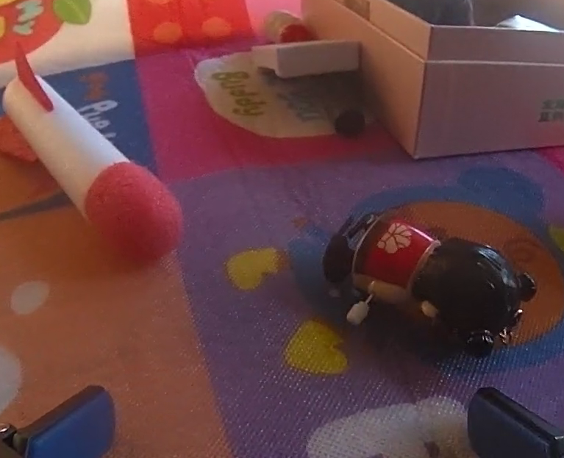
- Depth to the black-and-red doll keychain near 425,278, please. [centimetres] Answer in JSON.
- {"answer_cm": 16.0}
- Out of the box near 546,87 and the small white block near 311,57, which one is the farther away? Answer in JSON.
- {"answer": "small white block"}
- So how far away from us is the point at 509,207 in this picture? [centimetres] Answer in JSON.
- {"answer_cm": 22.8}
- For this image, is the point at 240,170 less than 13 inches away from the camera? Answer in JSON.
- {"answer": true}
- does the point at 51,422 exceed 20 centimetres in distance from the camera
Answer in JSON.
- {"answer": false}
